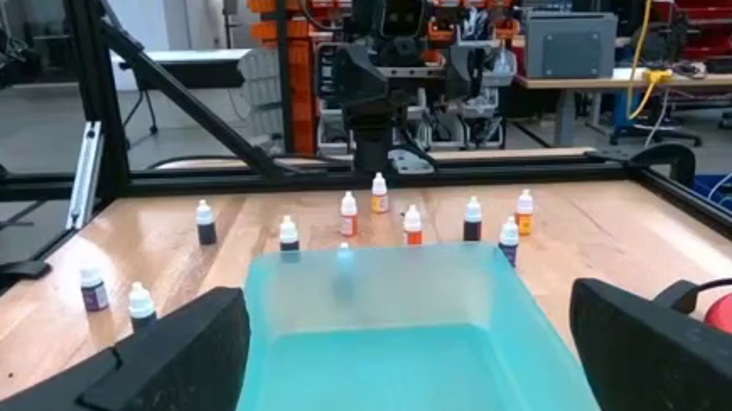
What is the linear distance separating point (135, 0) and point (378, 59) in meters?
4.379

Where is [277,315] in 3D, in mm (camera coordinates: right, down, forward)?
(-68, 85, 417)

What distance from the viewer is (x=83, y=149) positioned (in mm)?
677

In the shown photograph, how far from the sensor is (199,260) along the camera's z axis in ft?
1.808

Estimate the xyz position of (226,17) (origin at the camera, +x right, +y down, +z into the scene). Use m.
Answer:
(-1.122, -1.513, 4.360)

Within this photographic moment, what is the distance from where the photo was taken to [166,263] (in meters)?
0.550

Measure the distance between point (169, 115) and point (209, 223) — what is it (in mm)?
3572

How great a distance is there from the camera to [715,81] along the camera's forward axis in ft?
6.963

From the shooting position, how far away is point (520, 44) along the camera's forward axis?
7.350ft

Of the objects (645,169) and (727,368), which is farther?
(645,169)

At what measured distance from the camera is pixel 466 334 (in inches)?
16.36

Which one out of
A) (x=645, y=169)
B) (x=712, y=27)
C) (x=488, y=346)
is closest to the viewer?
(x=488, y=346)

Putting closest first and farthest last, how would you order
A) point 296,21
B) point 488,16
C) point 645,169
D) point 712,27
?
point 645,169 < point 488,16 < point 296,21 < point 712,27

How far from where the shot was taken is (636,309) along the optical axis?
0.290 ft

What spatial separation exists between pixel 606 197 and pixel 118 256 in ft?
1.882

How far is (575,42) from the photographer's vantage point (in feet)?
6.862

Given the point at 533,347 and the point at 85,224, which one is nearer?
the point at 533,347

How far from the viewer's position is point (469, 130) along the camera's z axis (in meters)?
2.291

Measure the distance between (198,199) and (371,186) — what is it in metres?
0.234

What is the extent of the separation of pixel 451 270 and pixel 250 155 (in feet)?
1.320

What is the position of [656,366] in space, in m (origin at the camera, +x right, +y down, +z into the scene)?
(0.043, 0.024, 0.080)

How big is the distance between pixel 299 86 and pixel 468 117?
2.614 ft
